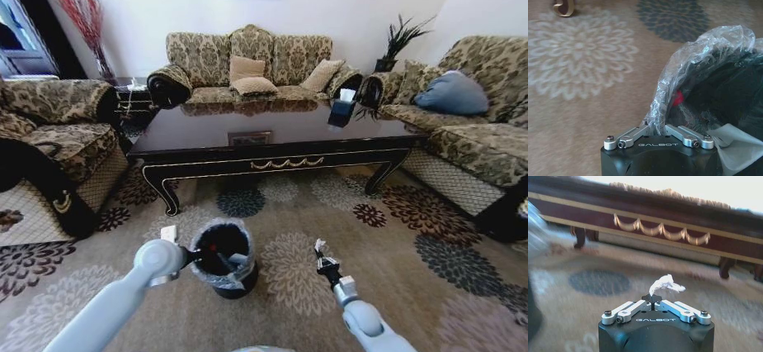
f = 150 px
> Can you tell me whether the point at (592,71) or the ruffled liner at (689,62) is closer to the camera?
the ruffled liner at (689,62)
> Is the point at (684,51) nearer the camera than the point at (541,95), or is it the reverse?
the point at (684,51)
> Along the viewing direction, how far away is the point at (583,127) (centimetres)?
45.5 cm
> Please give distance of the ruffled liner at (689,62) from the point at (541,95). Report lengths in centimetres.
50.0 cm
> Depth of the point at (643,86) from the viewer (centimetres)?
54.4 cm
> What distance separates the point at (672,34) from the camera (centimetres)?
67.1 cm
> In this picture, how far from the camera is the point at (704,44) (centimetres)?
16.9 cm
